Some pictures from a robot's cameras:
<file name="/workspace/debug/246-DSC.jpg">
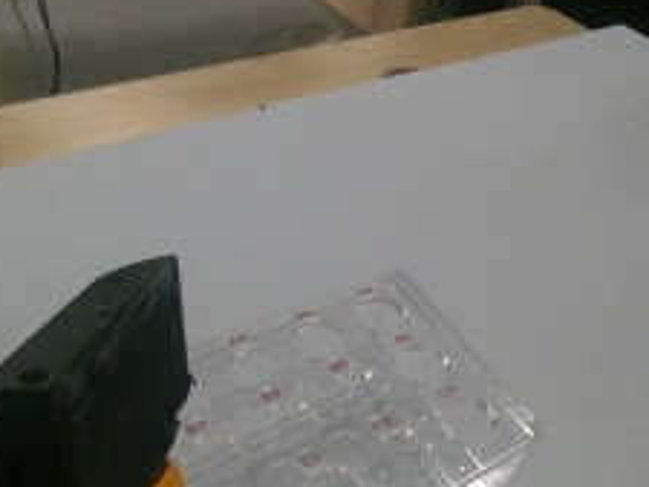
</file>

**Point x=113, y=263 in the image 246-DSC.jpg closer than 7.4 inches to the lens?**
no

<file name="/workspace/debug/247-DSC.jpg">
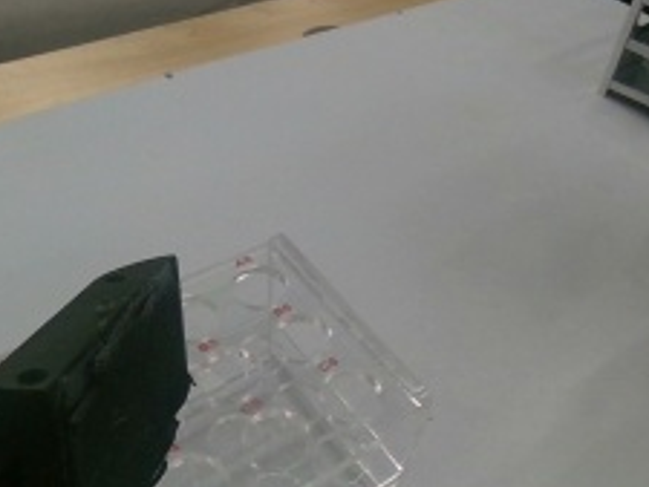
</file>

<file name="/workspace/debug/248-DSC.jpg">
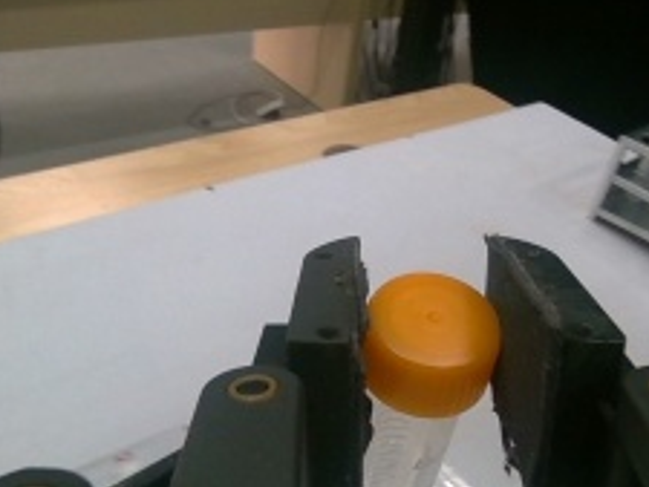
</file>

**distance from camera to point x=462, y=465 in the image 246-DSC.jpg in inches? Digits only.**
6.9

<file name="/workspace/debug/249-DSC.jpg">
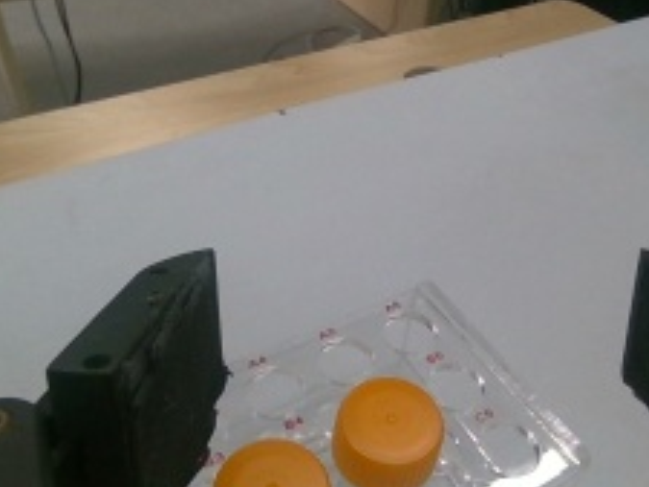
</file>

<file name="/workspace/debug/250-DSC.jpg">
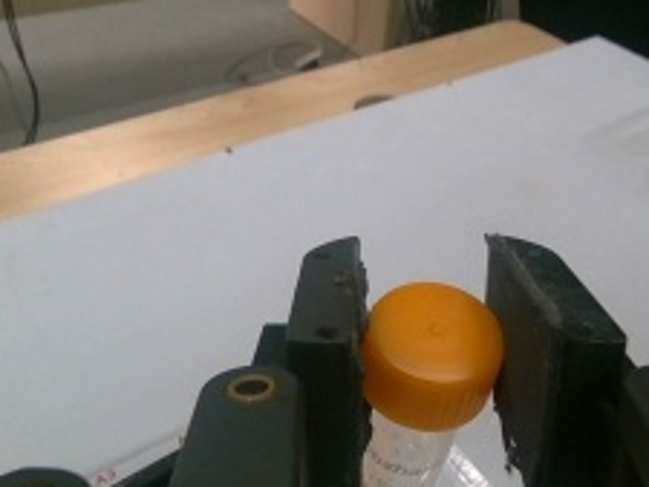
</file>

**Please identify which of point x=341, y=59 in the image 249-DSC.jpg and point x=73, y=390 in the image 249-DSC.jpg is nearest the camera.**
point x=73, y=390 in the image 249-DSC.jpg

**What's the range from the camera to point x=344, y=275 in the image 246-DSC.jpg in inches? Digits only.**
12.9

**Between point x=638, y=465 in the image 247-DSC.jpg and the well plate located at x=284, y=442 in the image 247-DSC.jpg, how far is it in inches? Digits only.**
6.2

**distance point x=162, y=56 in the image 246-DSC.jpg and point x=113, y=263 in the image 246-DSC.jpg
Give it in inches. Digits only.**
69.2

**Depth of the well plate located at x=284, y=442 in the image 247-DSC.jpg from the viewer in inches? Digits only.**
6.4

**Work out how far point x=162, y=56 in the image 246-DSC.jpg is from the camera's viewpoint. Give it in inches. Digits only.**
76.4

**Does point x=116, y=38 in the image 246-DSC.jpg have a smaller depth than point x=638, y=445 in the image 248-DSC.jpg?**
no

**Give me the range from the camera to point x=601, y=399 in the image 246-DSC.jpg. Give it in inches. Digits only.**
11.0

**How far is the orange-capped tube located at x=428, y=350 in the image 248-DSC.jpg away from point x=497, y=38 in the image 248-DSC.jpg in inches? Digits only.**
61.2

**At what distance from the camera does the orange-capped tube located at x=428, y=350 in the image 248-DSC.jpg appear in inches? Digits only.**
3.5

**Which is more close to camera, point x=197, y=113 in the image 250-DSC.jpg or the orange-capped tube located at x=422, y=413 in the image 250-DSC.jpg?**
orange-capped tube located at x=422, y=413 in the image 250-DSC.jpg

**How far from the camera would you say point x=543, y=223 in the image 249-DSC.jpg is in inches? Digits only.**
14.0

